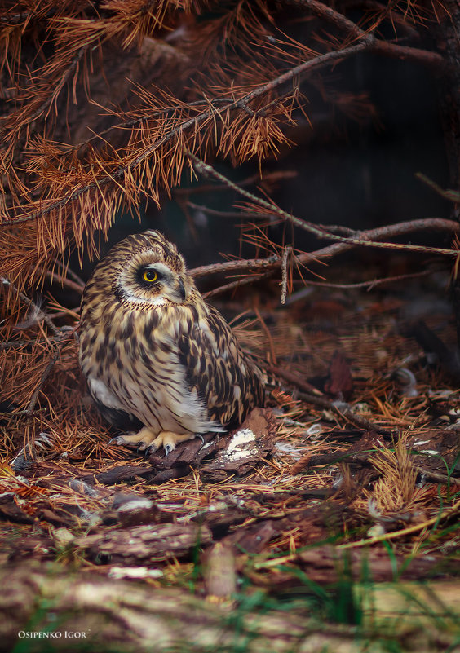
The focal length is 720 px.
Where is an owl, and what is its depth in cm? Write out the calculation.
Position in the image: (161, 349)
Edges: (112, 249), (203, 432)
Apparent size = √((203 - 112)² + (432 - 249)²) = 204 px
Actual size ≈ 23.4 cm
Distance = focal length · actual size / apparent size = 720 · 23.4 / 204 = 82.6 cm
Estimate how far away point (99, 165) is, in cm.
79.2
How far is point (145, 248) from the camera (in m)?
0.80
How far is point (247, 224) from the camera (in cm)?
93.3
